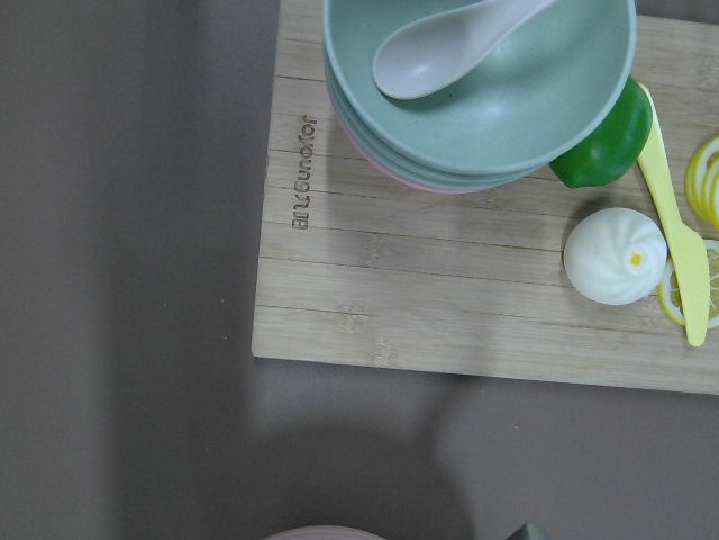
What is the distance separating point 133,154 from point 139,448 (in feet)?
0.635

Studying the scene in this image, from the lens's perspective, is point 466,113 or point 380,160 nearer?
point 380,160

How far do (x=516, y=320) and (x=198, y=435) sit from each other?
224mm

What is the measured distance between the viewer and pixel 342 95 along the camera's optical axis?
0.726 ft

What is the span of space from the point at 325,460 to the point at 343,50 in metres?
0.258

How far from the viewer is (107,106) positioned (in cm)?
33.1

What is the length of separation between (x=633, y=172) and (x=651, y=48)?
0.080 meters

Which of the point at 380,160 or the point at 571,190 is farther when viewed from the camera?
the point at 571,190

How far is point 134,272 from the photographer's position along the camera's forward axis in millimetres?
339

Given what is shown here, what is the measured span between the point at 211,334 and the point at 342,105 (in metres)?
0.185

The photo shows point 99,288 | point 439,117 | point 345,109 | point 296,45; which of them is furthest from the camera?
point 99,288

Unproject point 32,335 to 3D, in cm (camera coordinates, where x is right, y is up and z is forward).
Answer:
(-21.5, -4.4, 33.9)

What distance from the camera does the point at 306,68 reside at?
0.319 meters

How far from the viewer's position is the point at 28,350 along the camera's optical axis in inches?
13.38

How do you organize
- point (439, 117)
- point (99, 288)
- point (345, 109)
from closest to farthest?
point (345, 109), point (439, 117), point (99, 288)

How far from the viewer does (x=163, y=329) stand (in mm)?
342

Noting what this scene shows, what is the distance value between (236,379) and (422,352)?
125mm

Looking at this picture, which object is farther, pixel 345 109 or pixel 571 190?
pixel 571 190

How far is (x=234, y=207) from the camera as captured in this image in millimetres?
338

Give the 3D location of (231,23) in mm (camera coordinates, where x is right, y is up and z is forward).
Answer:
(-82, 156, 330)

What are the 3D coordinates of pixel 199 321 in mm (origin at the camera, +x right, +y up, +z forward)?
(-106, -35, 343)

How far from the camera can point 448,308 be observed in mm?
333

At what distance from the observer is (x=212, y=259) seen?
0.340m
